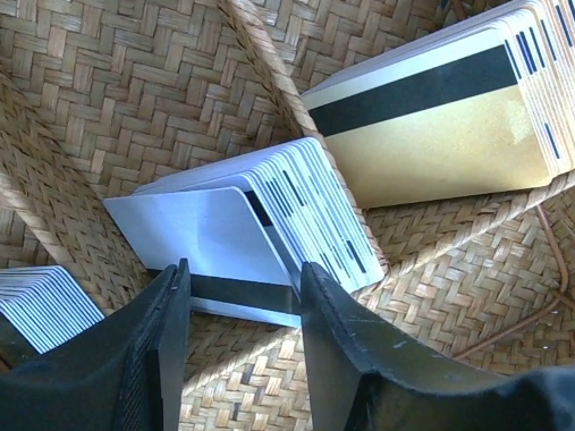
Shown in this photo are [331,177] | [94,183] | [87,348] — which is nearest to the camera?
[87,348]

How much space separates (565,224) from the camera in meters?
0.234

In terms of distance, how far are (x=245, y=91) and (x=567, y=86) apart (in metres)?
0.113

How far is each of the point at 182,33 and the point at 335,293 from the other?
0.127m

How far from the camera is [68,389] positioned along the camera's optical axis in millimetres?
46

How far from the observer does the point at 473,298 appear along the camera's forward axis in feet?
0.839

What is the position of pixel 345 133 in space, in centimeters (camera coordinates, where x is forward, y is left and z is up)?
(19.3, -2.2, 3.2)

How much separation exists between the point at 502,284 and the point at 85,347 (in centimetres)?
22.5

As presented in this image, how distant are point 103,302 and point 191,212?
0.135 feet

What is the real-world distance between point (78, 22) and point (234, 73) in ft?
0.206

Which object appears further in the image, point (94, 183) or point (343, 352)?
point (94, 183)

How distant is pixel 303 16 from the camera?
0.640ft

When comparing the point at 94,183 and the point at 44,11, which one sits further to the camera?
the point at 94,183

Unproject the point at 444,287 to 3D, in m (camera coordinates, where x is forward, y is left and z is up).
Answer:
(0.250, -0.077, -0.036)

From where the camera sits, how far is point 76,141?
19.4cm

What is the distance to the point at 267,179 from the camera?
14.7 cm

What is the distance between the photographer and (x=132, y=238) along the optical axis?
0.668 feet

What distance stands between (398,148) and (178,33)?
0.314 feet

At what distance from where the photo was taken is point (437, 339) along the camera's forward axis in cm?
25.9

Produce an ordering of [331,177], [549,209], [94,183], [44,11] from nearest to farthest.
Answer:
[331,177] < [44,11] < [94,183] < [549,209]

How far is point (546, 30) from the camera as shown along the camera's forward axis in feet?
0.482

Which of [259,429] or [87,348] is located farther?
[259,429]

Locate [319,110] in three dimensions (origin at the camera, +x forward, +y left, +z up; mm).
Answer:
(194, -12, 41)
